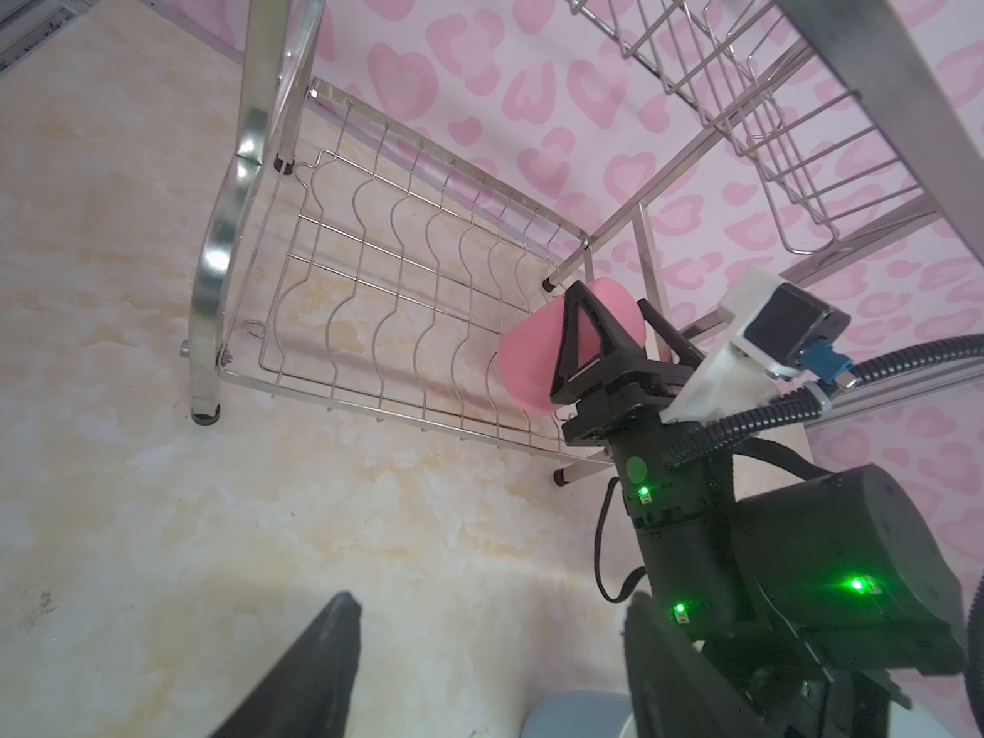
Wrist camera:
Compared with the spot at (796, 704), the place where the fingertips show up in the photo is higher.
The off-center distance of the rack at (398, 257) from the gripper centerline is 8.5 centimeters to the left.
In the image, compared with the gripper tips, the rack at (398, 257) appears higher.
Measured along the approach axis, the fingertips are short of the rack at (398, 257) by 36.6 centimeters.
